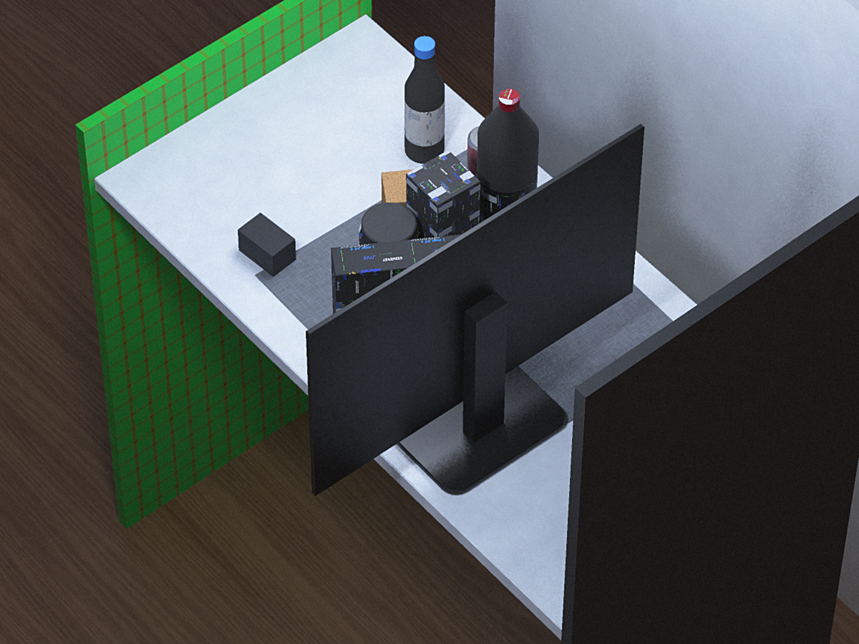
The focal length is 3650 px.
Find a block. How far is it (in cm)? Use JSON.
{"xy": [266, 244], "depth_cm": 530.2}
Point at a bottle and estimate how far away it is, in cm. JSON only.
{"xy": [506, 155], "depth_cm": 516.1}
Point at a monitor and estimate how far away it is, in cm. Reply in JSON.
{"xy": [474, 330], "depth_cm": 493.0}
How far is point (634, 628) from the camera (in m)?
5.023
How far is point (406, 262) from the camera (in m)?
5.103
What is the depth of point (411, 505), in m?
6.169
